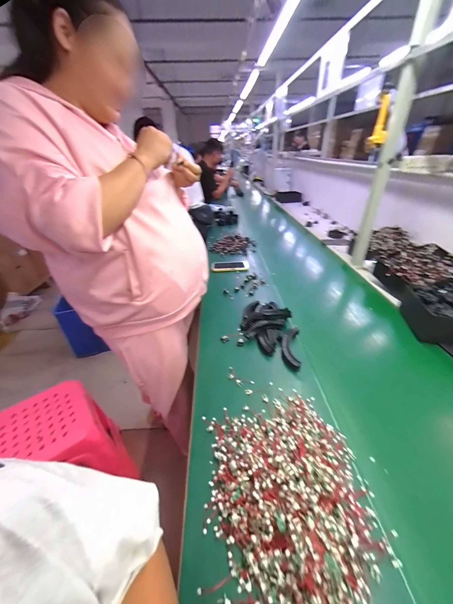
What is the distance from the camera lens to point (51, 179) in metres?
0.40

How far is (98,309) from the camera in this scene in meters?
0.63

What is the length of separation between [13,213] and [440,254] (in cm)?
127.7

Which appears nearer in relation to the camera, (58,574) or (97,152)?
(58,574)

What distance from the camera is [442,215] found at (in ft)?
3.33

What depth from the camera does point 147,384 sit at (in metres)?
0.78

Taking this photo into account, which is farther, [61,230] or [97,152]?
[97,152]

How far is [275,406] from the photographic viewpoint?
1.689ft

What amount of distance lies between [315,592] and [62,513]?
1.075 ft

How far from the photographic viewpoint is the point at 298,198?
2.46 m

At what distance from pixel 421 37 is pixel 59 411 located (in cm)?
174.0

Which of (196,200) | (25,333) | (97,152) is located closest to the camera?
(97,152)

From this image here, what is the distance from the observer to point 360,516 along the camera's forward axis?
34.6 cm

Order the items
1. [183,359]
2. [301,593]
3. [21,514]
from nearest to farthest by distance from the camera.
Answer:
[21,514] → [301,593] → [183,359]

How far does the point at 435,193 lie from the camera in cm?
106.7

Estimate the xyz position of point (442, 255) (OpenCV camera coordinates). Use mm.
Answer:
(804, -175, 869)

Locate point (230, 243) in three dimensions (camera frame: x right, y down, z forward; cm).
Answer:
(2.5, -33.5, 134.5)

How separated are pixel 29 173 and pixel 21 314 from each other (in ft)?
7.83

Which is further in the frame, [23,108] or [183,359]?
[183,359]

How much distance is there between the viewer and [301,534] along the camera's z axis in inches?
12.28

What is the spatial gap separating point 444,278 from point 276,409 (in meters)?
0.76

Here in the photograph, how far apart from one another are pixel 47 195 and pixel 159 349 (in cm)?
46.6

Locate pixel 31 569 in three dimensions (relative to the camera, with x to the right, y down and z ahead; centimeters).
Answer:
(-13.3, 18.3, 15.9)
